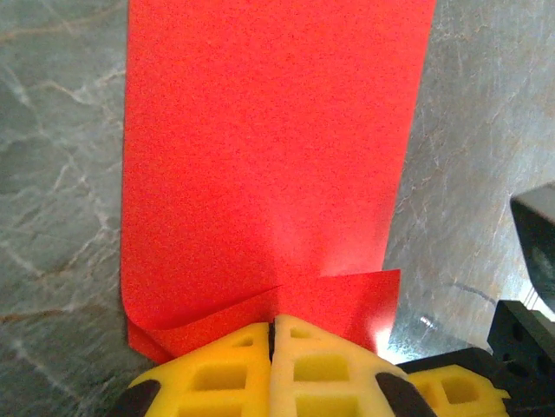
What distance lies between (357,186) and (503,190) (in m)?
0.209

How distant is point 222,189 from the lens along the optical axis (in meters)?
0.076

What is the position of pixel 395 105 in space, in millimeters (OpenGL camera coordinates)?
(44, 37, -122)

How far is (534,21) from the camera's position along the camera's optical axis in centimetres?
24.3

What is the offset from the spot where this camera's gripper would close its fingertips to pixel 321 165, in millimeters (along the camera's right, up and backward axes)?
(13, 47, -6)

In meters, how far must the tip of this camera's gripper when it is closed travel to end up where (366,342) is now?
0.053

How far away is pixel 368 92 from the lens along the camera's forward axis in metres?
0.109

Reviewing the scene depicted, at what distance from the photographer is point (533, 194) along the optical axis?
0.100 meters

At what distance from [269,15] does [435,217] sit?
0.133 m

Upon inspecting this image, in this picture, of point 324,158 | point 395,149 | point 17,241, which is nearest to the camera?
point 17,241

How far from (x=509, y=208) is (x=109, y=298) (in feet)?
1.049

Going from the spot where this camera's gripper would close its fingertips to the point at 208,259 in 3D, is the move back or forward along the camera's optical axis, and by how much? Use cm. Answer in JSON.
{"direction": "back", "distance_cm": 1.7}

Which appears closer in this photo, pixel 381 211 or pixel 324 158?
pixel 324 158

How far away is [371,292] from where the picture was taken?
0.426ft

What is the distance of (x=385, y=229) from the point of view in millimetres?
132

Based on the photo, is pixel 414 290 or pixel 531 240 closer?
pixel 531 240

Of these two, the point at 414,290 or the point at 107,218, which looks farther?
the point at 414,290

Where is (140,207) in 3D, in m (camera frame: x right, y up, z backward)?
(-0.025, 0.000, -0.064)

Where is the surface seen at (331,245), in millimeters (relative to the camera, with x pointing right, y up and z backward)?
(19, -12, -109)

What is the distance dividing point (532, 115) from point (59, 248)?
357mm

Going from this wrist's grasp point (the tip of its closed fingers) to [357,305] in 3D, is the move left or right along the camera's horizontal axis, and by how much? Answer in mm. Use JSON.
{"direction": "right", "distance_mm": 30}

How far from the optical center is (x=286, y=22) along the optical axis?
80 mm

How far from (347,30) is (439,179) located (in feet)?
0.322

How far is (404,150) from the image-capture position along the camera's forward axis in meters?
0.132

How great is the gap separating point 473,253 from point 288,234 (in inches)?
7.50

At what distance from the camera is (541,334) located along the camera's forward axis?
126mm

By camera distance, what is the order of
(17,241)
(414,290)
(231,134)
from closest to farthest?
(17,241)
(231,134)
(414,290)
